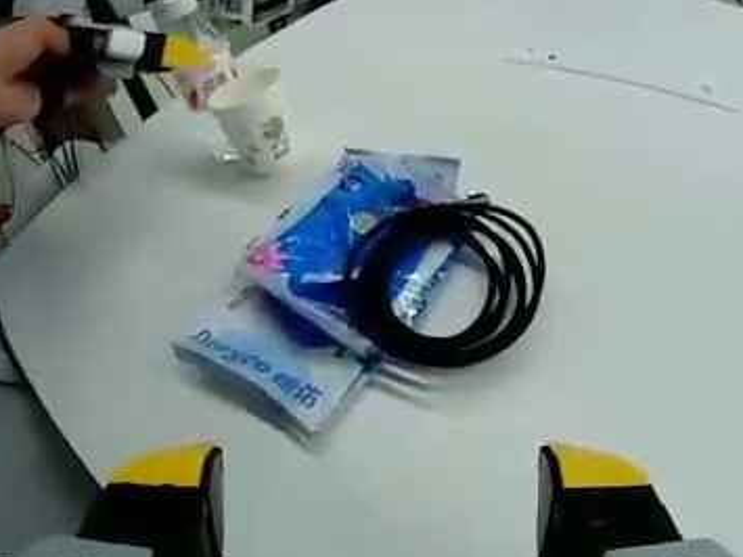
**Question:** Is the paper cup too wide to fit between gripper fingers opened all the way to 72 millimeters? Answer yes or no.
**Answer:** no

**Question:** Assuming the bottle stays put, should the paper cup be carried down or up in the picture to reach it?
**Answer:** up

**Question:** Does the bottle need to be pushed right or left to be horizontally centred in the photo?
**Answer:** right

